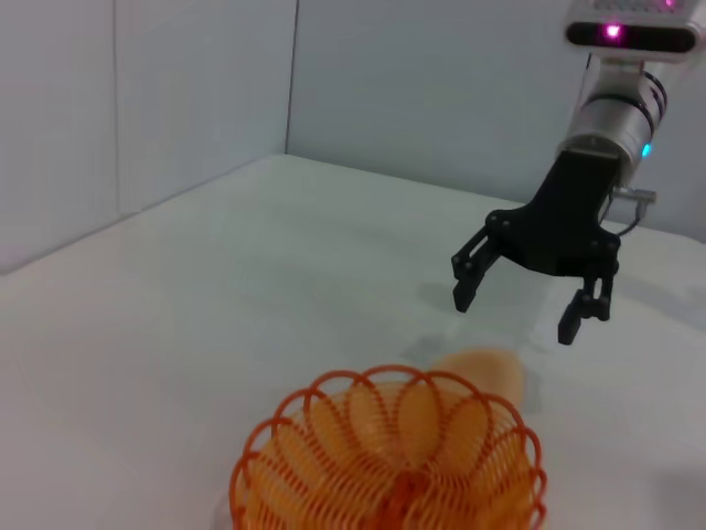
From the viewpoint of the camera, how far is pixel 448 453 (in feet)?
1.284

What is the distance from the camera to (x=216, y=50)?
0.743m

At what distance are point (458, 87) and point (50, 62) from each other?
1.731 feet

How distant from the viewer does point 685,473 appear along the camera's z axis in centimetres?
43.3

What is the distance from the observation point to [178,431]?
0.409 m

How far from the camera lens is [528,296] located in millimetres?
642

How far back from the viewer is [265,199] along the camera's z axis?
79.7 centimetres

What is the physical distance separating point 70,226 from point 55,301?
0.338 ft

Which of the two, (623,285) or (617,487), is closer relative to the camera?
(617,487)

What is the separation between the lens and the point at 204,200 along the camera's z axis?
0.765 metres

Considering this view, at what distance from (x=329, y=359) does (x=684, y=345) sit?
32.3cm

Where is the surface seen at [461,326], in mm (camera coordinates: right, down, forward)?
(99, 50, 572)

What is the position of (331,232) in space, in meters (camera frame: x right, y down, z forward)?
(-0.015, -0.038, 0.723)

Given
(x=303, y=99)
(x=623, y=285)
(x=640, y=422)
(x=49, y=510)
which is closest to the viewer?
(x=49, y=510)

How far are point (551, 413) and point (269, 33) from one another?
59.3 cm

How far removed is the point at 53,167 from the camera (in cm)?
56.3

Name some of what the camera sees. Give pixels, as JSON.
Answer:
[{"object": "pastry", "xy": [484, 370]}]

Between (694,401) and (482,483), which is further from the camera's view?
(694,401)
